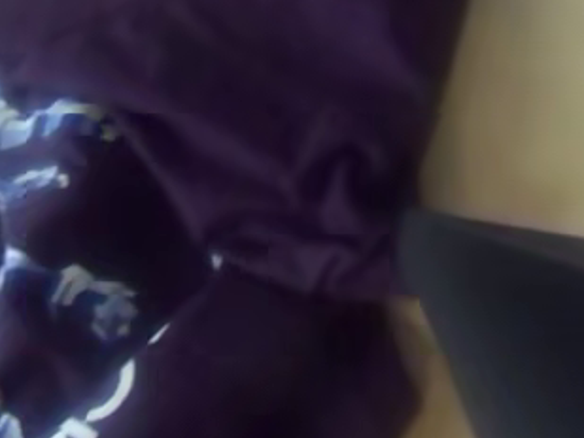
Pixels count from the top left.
Input: I need the depth offset of the surface at column 513, row 16 relative to the surface at column 244, row 316, please.
[1] 39.4 cm
[2] 4.6 cm
[3] 19.2 cm
[4] 9.4 cm
Output: [2] 4.6 cm
Input: Quick one: depth of the surface at column 269, row 236?
[1] 40.8 cm
[2] 19.7 cm
Output: [2] 19.7 cm
Input: Tell me the distance from the camera to the surface at column 203, row 8.
[1] 5.7 cm
[2] 22.7 cm
[3] 45.2 cm
[4] 11.4 cm
Output: [2] 22.7 cm
Input: How far is the surface at column 541, row 208 from me, looking through this camera?
[1] 20.9 cm
[2] 11.7 cm
Output: [1] 20.9 cm
Input: Now find how far the surface at column 203, row 8 is from the surface at column 269, row 236.
[1] 15.8 cm
[2] 27.6 cm
[3] 5.2 cm
[4] 9.1 cm
Output: [4] 9.1 cm
Input: Find the depth of the surface at column 567, row 208.
[1] 10.8 cm
[2] 20.6 cm
Output: [2] 20.6 cm
